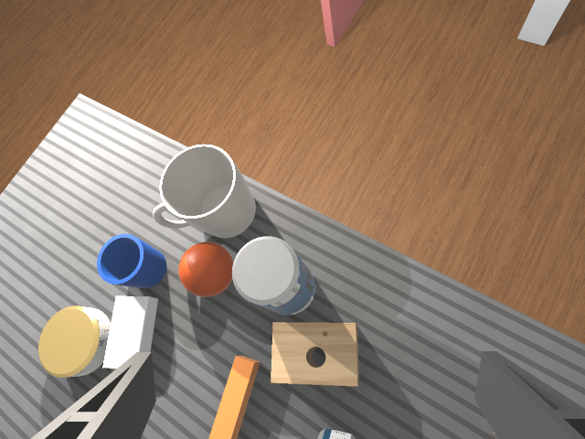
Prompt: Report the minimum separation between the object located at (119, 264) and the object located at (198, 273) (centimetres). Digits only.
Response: 3.7

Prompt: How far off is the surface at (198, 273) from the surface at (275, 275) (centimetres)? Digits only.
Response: 12.0

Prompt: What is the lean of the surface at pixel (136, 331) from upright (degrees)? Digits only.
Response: 90

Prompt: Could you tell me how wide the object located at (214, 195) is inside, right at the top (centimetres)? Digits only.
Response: 8.6

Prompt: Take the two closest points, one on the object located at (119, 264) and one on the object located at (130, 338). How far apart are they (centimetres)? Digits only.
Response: 1.1

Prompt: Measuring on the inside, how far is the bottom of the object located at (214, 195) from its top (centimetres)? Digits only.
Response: 9.5

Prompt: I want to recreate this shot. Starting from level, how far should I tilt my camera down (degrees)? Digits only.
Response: 68

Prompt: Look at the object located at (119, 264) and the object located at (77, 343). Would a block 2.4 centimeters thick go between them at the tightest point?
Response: Yes

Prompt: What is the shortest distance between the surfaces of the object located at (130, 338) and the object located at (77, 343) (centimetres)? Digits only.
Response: 0.7

